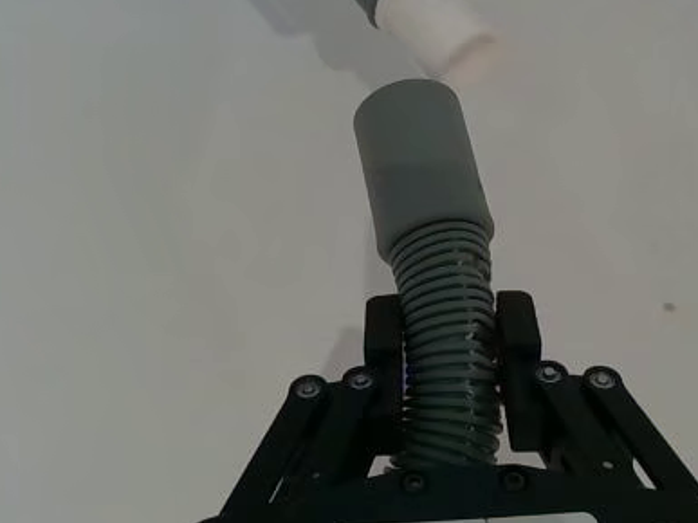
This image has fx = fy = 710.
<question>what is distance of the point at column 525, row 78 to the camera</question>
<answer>The point at column 525, row 78 sits about 13 in away.</answer>
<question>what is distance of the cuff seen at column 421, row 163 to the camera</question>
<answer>The cuff seen at column 421, row 163 sits about 7 in away.</answer>
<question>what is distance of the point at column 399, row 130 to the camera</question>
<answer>The point at column 399, row 130 sits about 7 in away.</answer>
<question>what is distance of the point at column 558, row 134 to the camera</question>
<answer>The point at column 558, row 134 sits about 12 in away.</answer>
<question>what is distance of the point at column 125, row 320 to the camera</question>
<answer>The point at column 125, row 320 sits about 10 in away.</answer>
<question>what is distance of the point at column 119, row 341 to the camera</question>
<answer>The point at column 119, row 341 sits about 10 in away.</answer>
